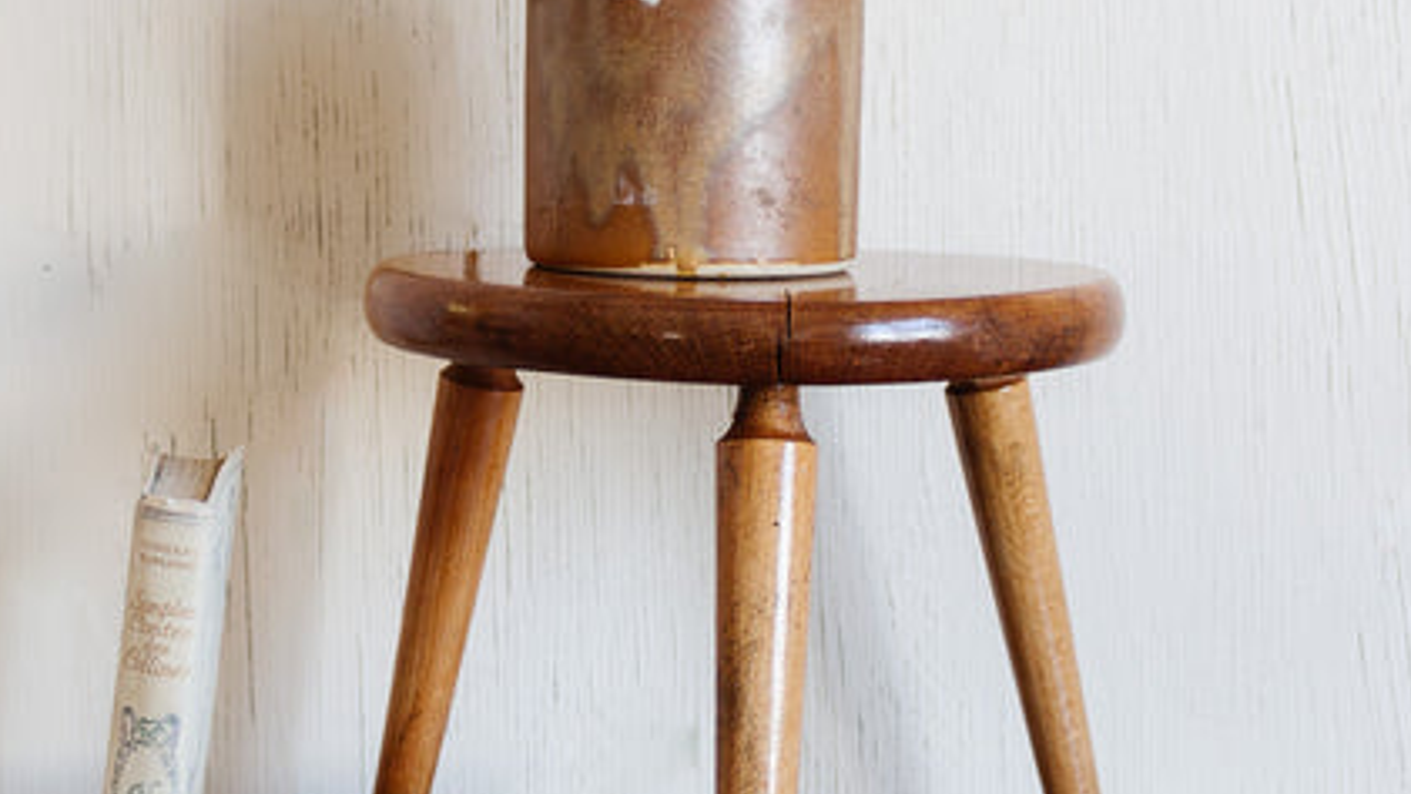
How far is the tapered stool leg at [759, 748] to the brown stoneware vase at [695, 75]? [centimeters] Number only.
17.9
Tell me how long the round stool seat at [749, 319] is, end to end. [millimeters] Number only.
191
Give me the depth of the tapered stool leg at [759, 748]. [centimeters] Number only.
93.4
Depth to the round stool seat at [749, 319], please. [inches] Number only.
36.7
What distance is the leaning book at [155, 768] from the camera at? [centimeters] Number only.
96.5
